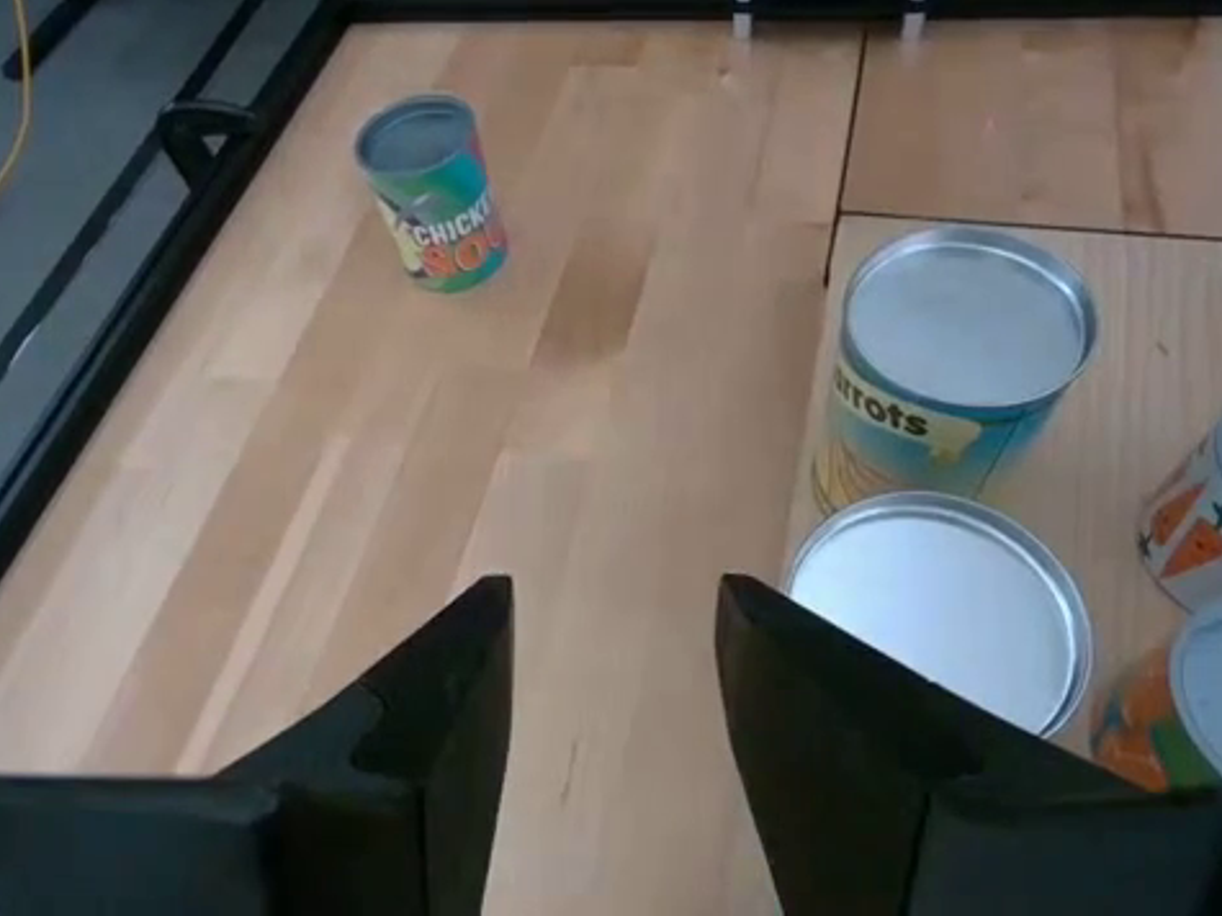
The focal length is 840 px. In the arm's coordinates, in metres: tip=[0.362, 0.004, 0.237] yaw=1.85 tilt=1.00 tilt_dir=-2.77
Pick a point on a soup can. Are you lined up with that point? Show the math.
Soup can: at (971, 320)
Going straight down, the gripper lands at: (660, 908)
Error right in the picture ~ 0.108 m
Error up in the picture ~ 0.130 m
Picture right, in the arm's axes = (cos(yaw), sin(yaw)) = (cos(1.85), sin(1.85)) = (-0.276, 0.961)
Picture up, in the arm's axes = (-sin(yaw), cos(yaw)) = (-0.961, -0.276)
Move = error right * picture right + error up * picture up = 0.108 * (-0.276, 0.961) + 0.130 * (-0.961, -0.276) = (-0.155, 0.068) m
Goal = tip + move = (0.362, 0.004) + (-0.155, 0.068) = (0.207, 0.072) m
Length of the move = sqrt((-0.155)**2 + 0.068**2) = 0.169 m
Lined up (within 0.02 m)? 0.169 >= 0.02, so no
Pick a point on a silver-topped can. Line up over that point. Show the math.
Silver-topped can: at (919, 569)
Going straight down, the gripper lands at: (660, 908)
Error right in the picture ~ 0.073 m
Error up in the picture ~ 0.052 m
Picture right, in the arm's axes = (cos(yaw), sin(yaw)) = (cos(1.85), sin(1.85)) = (-0.276, 0.961)
Picture up, in the arm's axes = (-sin(yaw), cos(yaw)) = (-0.961, -0.276)
Move = error right * picture right + error up * picture up = 0.073 * (-0.276, 0.961) + 0.052 * (-0.961, -0.276) = (-0.070, 0.056) m
Goal = tip + move = (0.362, 0.004) + (-0.070, 0.056) = (0.292, 0.060) m
Length of the move = sqrt((-0.070)**2 + 0.056**2) = 0.090 m
Lined up before the move (within 0.02 m)? 0.090 >= 0.02, so no
